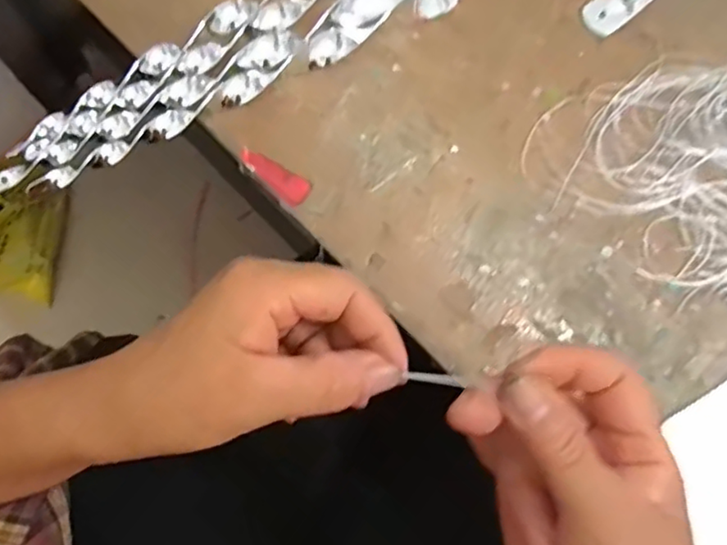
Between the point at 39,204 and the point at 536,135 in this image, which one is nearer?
the point at 536,135

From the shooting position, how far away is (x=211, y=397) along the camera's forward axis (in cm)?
22.0

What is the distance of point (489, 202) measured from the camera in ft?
1.23

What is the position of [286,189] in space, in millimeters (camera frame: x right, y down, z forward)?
(-47, -51, 360)

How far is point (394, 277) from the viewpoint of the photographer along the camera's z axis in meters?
0.36

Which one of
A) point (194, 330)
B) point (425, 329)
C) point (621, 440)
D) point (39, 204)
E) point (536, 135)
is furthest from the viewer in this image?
point (39, 204)

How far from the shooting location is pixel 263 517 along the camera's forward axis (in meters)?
0.43

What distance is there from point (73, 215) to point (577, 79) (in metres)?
0.88

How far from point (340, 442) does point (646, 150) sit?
10.99 inches

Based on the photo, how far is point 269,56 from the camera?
1.173 ft

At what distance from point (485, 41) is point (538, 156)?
86 millimetres

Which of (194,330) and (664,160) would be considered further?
(664,160)

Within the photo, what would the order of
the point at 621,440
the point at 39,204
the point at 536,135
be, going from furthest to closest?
the point at 39,204
the point at 536,135
the point at 621,440

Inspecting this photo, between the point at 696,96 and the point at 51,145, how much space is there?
1.324 feet

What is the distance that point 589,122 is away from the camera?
397 mm

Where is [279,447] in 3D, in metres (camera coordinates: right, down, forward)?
(-0.063, 0.125, 0.448)

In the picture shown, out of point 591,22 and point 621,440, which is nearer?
point 621,440

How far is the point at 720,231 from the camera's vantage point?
389 millimetres

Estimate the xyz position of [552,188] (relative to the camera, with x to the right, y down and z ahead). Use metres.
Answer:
(0.111, -0.052, 0.383)

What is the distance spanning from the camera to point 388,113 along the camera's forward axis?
0.38m

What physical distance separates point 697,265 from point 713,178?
0.06m

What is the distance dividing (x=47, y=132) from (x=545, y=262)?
1.005ft

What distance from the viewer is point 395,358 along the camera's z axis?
247 millimetres
